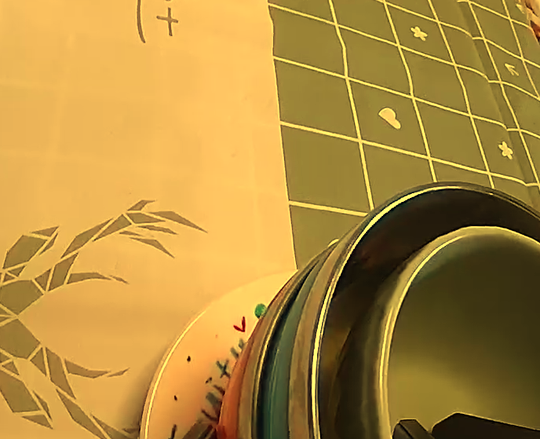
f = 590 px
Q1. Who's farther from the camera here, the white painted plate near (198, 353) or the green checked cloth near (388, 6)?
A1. green checked cloth

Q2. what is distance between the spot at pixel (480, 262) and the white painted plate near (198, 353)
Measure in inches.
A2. 3.8

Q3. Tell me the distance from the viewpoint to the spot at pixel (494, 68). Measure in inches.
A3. 17.0

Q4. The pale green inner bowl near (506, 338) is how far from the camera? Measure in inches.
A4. 6.6

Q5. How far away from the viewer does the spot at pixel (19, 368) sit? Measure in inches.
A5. 7.5

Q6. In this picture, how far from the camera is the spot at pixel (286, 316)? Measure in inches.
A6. 5.1

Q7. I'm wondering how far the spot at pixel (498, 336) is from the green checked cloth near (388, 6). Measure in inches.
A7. 12.2

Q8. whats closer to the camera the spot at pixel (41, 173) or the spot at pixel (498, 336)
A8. spot at pixel (498, 336)

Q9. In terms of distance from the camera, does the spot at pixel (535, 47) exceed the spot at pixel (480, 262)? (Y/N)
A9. Y

